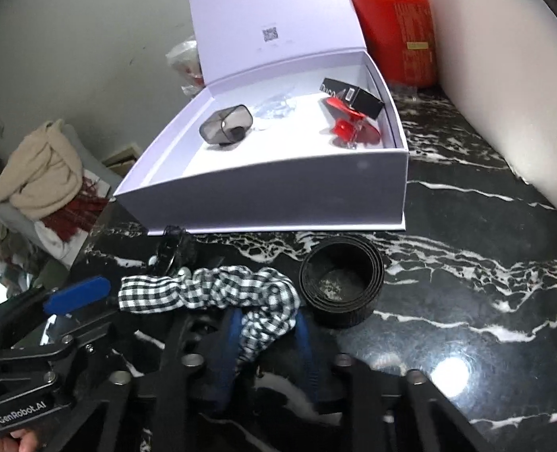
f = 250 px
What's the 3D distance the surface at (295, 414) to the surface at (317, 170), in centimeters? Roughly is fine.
12 centimeters

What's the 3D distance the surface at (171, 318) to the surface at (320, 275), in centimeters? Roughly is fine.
11 centimeters

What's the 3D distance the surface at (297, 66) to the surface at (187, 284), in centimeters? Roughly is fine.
28 centimeters

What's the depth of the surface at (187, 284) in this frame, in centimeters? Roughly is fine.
11 centimeters

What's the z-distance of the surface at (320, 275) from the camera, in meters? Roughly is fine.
0.13 meters

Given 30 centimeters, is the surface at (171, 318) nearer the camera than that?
yes

